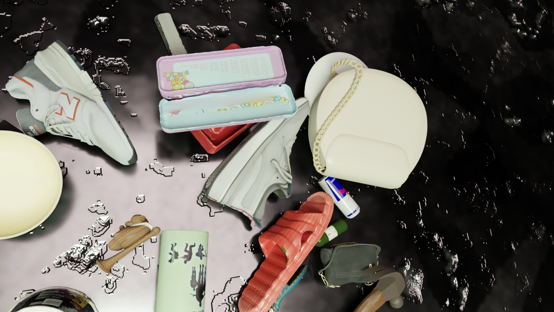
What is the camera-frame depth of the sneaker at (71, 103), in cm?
62.8
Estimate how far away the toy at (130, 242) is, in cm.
62.7
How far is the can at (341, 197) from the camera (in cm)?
77.0
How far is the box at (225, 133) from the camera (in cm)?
71.5
